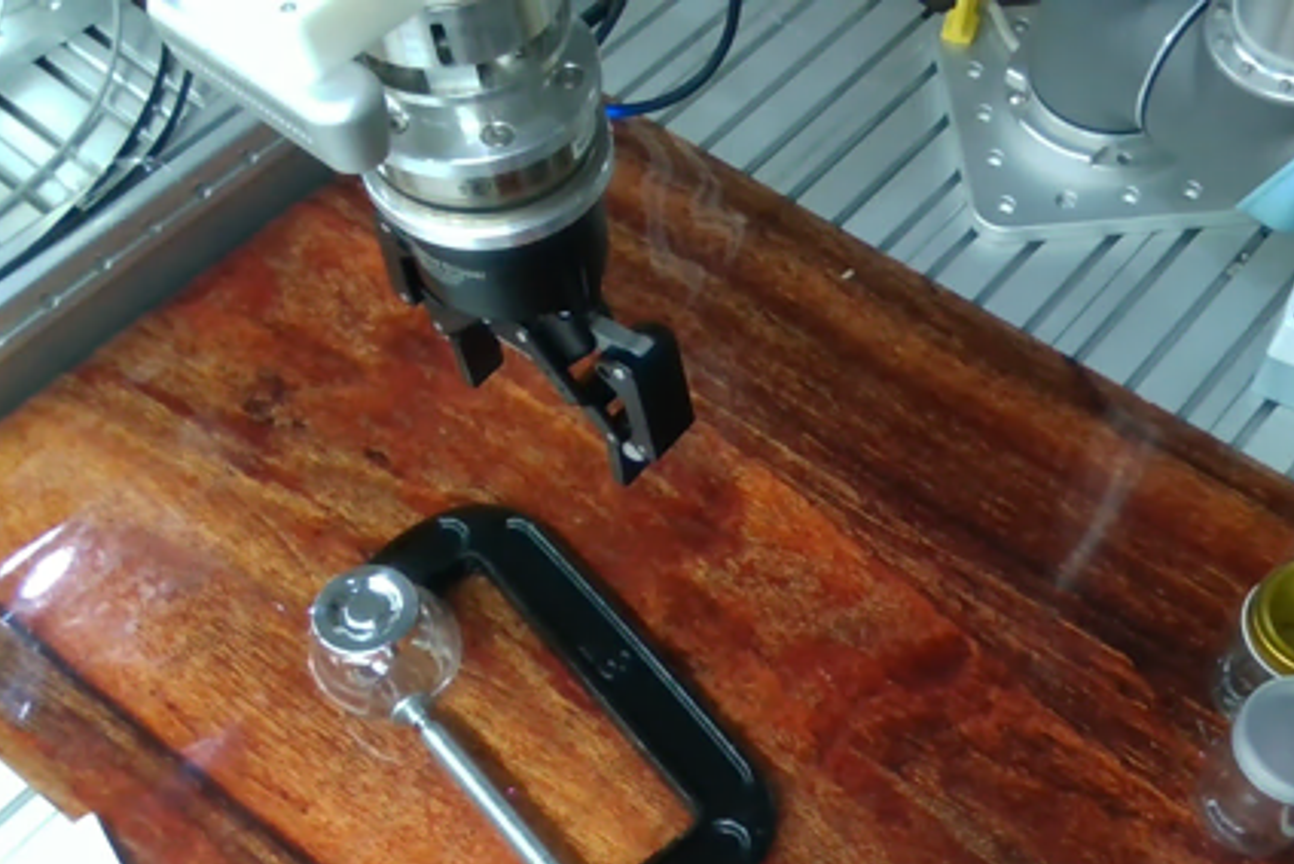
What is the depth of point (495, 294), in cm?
51.7
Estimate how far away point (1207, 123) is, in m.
0.89
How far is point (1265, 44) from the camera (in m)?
0.81
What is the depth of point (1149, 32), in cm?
90.2
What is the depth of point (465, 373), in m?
0.65
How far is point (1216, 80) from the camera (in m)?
0.86
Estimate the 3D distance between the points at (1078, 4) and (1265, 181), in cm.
17.1
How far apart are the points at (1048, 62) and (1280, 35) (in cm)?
20.6
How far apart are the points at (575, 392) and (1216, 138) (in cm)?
51.0
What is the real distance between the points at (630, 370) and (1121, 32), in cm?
53.3
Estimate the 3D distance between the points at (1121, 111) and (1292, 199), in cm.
14.3
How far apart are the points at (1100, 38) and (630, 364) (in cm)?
53.4
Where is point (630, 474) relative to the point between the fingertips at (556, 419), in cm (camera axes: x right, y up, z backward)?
3.7, -2.7, 2.6
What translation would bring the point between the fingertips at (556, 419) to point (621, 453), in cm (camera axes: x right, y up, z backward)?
3.5, -1.8, 4.1
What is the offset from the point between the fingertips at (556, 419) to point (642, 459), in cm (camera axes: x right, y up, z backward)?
4.4, -2.1, 3.7
